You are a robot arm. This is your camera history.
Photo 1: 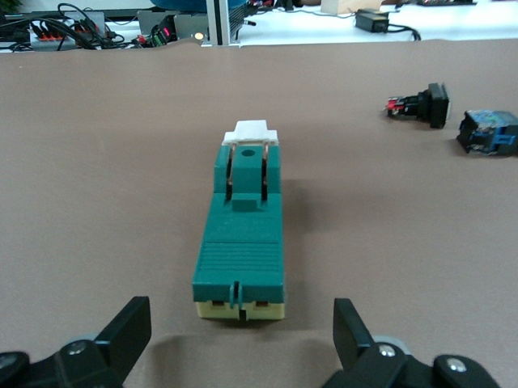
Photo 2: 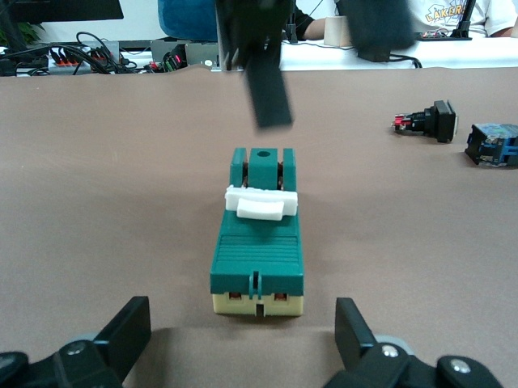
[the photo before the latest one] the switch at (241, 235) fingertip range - 1.7 in
